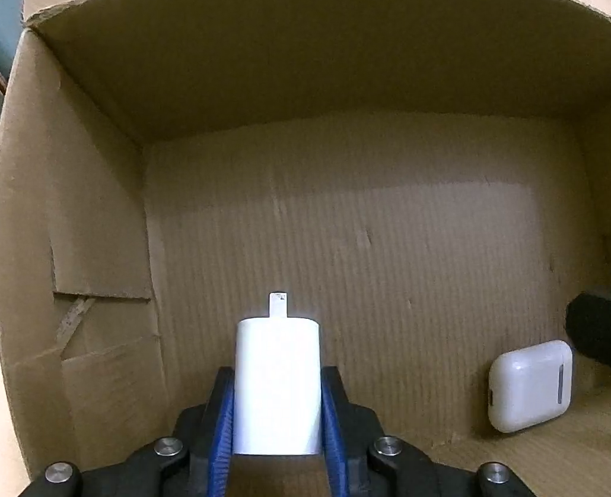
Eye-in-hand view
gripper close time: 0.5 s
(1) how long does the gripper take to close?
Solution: 0.5 s
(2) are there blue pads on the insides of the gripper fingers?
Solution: yes, there are
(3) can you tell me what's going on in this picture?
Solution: a black gripper with blue pads is holding a white plug charger over an open cardboard box, with a small rounded white case lying off to the right.
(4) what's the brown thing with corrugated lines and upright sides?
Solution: a cardboard box
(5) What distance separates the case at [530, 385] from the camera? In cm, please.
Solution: Seen from the camera, the case at [530, 385] lies at a depth of 14.7 cm.
